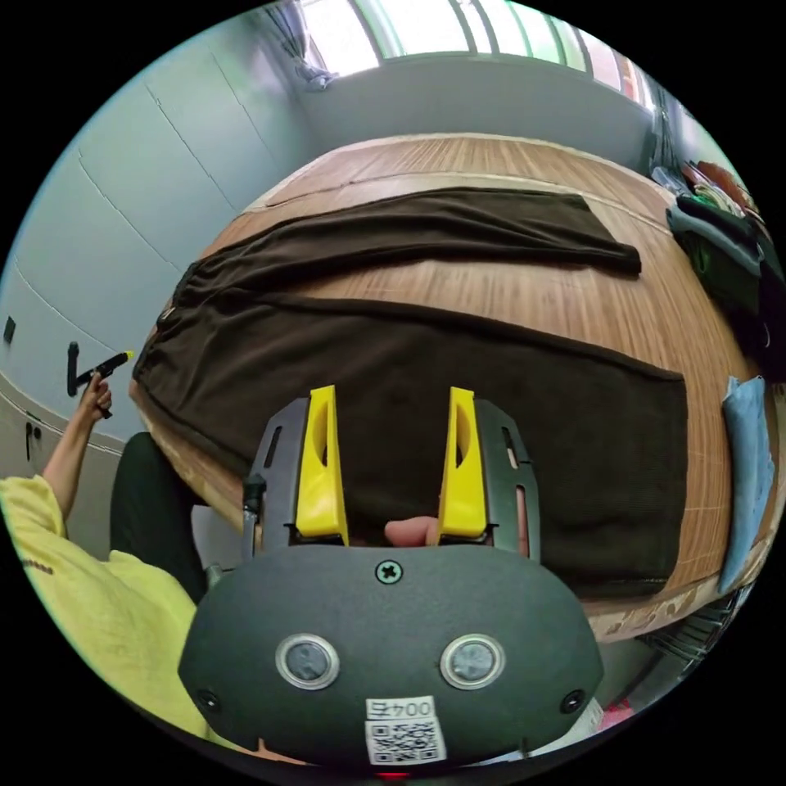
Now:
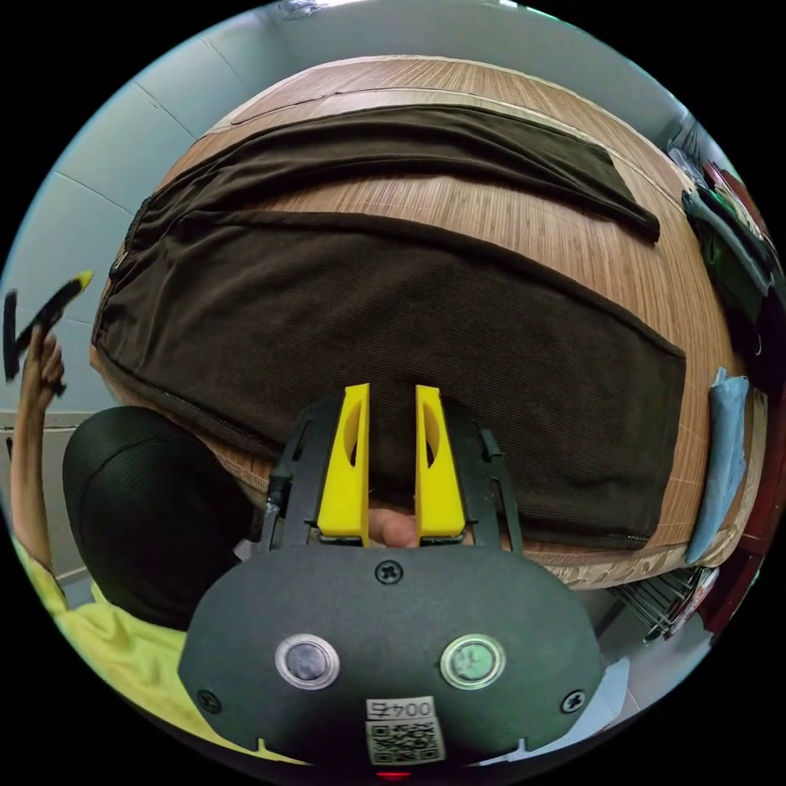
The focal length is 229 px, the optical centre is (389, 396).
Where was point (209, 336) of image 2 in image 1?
[238, 391]
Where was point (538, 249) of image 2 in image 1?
[511, 310]
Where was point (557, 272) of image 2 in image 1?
[528, 328]
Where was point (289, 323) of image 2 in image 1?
[301, 386]
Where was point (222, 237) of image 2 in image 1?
[255, 313]
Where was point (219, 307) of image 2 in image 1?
[248, 369]
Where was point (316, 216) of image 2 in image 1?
[328, 301]
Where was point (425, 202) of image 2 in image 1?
[412, 285]
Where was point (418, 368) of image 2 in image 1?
[399, 423]
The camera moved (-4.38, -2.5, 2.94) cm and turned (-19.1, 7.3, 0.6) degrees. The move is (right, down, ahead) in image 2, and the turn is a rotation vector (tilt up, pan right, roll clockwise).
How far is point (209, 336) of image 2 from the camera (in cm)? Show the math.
Match in image 1: (238, 391)
Lens distortion: too large to triangulate
Depth by eye ≈ 22.1 cm
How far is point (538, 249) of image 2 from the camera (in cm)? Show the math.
Match in image 1: (511, 310)
Lens distortion: too large to triangulate
Depth by eye ≈ 19.0 cm
